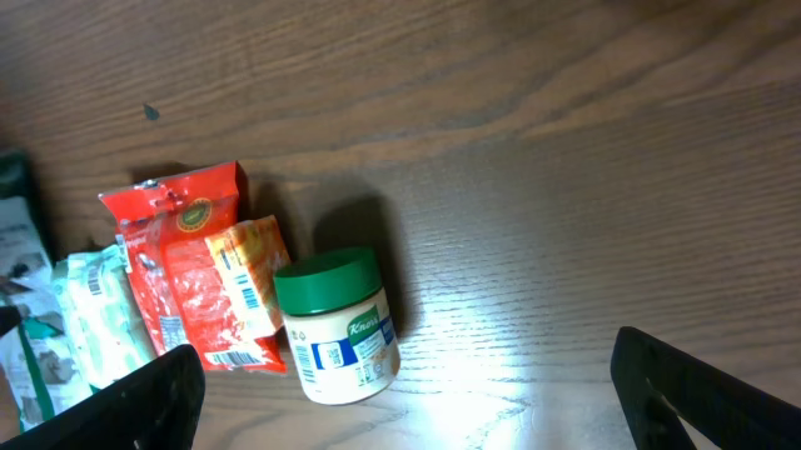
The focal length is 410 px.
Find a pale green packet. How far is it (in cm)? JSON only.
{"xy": [107, 331], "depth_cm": 34.2}
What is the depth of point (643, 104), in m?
0.224
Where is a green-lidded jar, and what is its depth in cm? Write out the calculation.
Pixel: (329, 288)
Endpoints: (289, 341), (388, 314)
Size in pixels = √((388 − 289)² + (341 − 314)²) = 103 px
True size ≈ 6.2 cm
Depth = focal length × true size ÷ size in pixels = 410 × 6.2 ÷ 103 = 24.7 cm
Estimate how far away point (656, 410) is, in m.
0.082
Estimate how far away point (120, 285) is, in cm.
33.4
